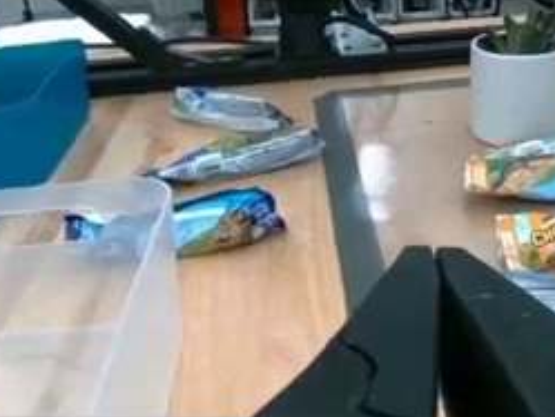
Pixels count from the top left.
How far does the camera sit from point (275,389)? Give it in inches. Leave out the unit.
13.4

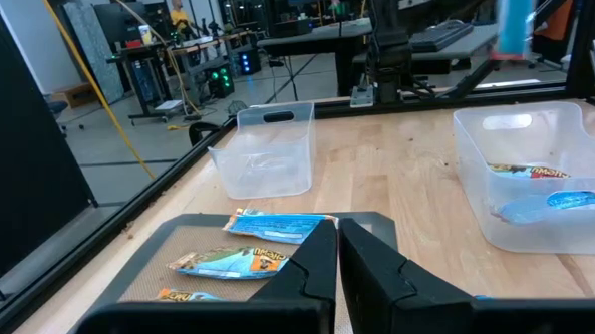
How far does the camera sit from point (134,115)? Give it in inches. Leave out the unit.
173.5

